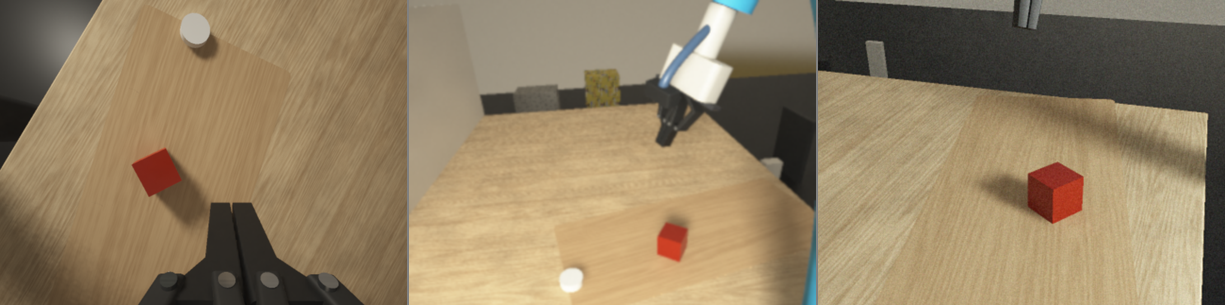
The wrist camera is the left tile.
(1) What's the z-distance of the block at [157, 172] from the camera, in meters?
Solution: 0.253 meters
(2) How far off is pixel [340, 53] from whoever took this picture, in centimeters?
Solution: 34.8 centimeters
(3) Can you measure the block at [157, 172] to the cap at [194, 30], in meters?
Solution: 0.196 meters
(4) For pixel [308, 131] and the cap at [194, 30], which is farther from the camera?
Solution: Pixel [308, 131]
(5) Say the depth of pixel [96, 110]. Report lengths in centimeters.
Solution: 27.7 centimeters
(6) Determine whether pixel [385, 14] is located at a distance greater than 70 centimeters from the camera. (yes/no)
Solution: No
